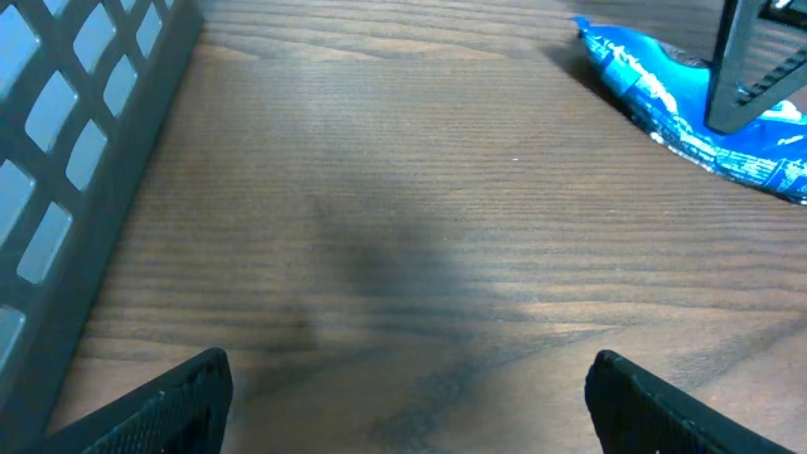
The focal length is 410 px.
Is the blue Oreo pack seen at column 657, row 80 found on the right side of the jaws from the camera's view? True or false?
True.
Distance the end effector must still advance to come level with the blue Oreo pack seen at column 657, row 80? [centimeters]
18.5
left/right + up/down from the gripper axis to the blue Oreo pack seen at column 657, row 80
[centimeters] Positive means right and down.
[14.9, -4.5]
